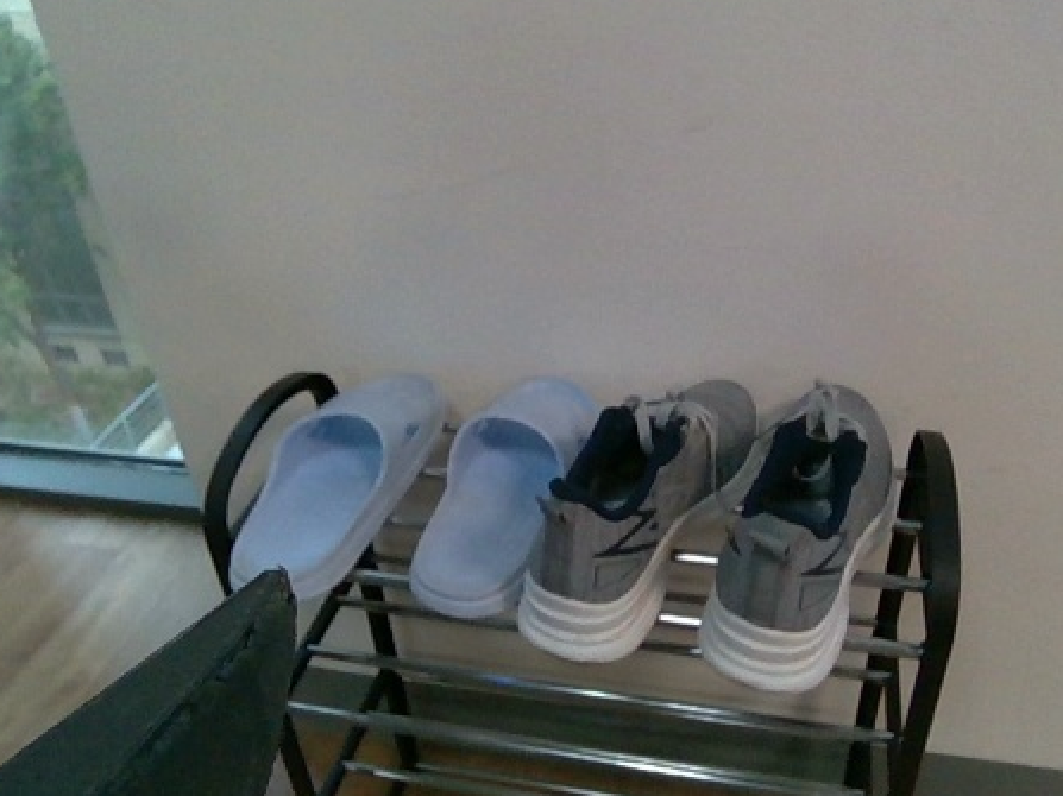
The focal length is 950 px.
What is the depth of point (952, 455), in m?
0.644
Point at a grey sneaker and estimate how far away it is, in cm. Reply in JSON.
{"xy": [662, 455], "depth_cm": 54.4}
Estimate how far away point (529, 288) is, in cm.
64.1
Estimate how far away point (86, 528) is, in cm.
135.5
